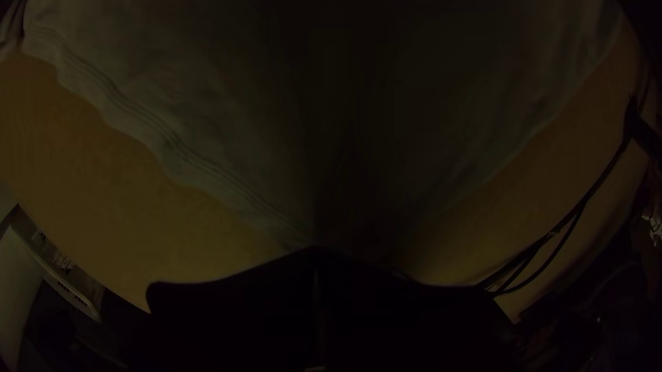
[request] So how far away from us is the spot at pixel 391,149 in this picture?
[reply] 91 millimetres
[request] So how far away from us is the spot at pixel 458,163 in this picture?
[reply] 94 millimetres
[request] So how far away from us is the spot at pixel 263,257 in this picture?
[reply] 135 millimetres
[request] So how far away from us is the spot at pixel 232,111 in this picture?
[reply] 81 millimetres
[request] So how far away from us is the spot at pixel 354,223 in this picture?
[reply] 116 millimetres
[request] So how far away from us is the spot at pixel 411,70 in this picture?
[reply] 71 millimetres
